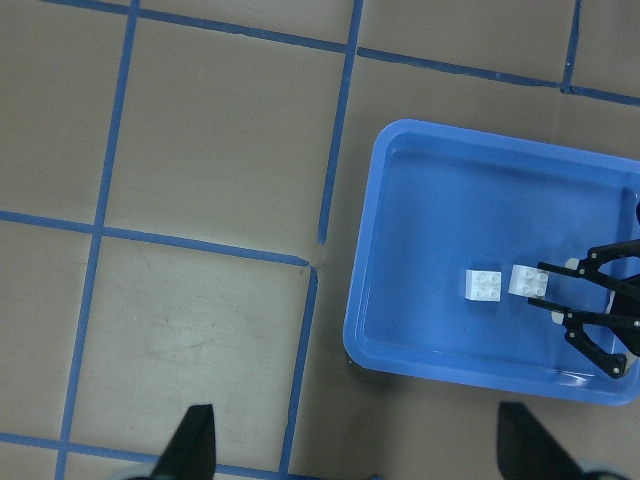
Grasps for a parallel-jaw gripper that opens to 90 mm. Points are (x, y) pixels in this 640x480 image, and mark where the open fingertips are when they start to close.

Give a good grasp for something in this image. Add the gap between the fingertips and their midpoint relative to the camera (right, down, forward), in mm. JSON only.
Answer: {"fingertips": [[454, 283], [504, 284]], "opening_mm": 56, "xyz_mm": [173, 50, 515]}

